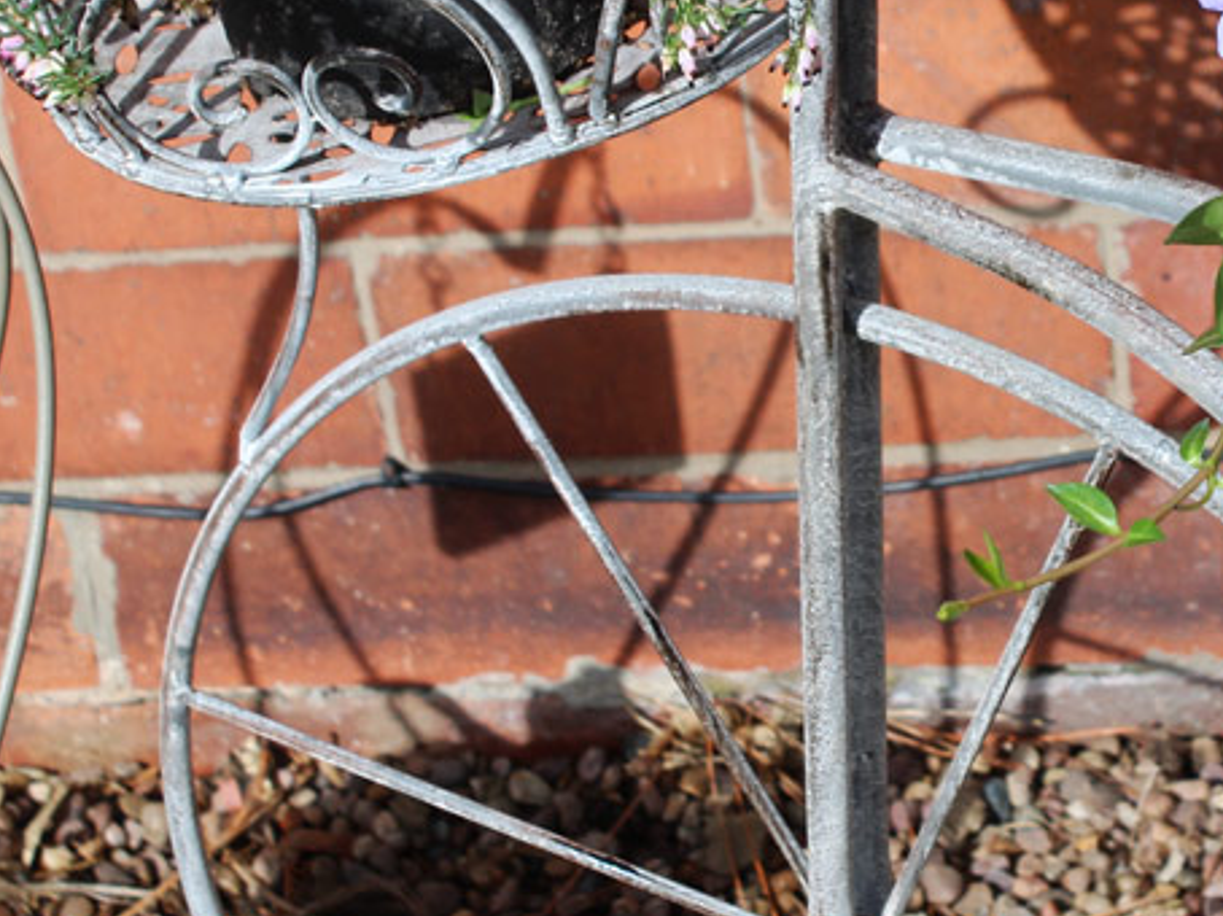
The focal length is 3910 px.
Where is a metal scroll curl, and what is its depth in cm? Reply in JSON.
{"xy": [332, 74], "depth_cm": 95.9}
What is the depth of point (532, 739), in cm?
146.6
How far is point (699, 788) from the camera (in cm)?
143.0
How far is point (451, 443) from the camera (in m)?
1.407
